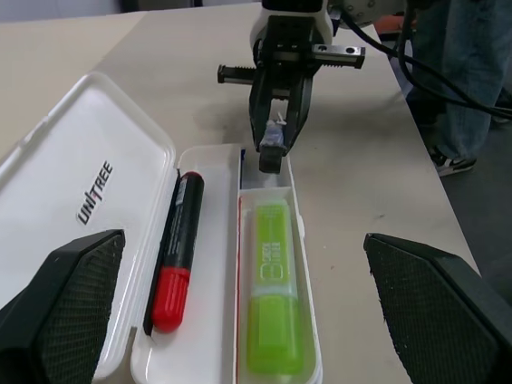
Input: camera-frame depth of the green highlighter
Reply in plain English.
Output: The distance between the camera and the green highlighter comes out to 159 mm.
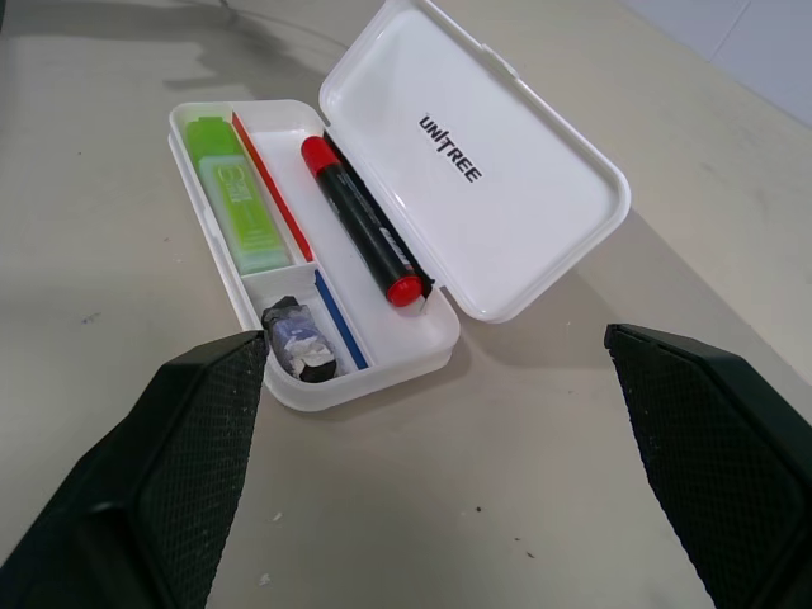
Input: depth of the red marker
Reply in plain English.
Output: The distance between the camera and the red marker comes out to 234 mm.
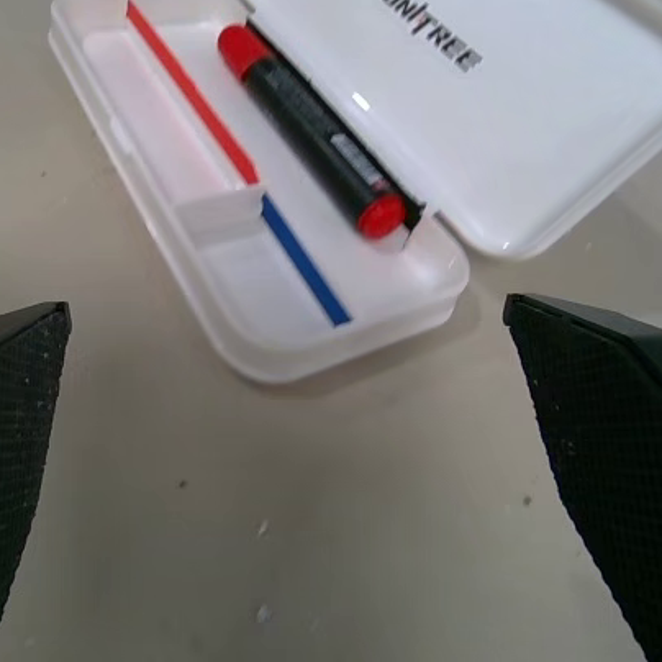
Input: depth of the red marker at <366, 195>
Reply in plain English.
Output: The distance between the camera and the red marker at <366, 195> comes out to 222 mm.
